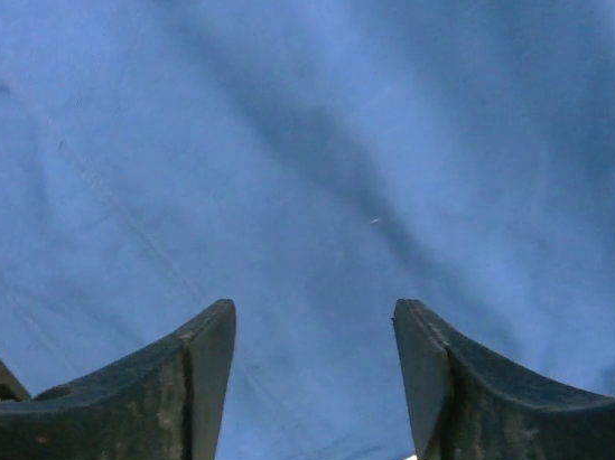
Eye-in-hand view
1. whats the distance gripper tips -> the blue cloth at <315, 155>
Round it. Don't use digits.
Nine centimetres.
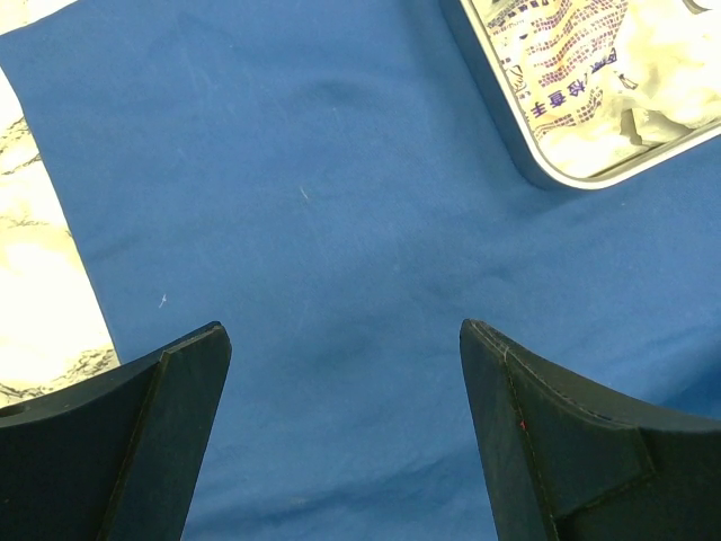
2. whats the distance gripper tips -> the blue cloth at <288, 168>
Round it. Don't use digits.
Fourteen centimetres.
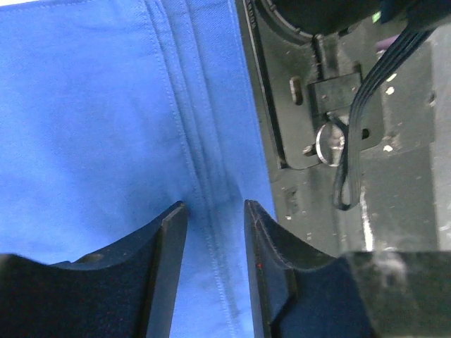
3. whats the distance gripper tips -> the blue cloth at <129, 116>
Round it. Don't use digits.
Six centimetres.
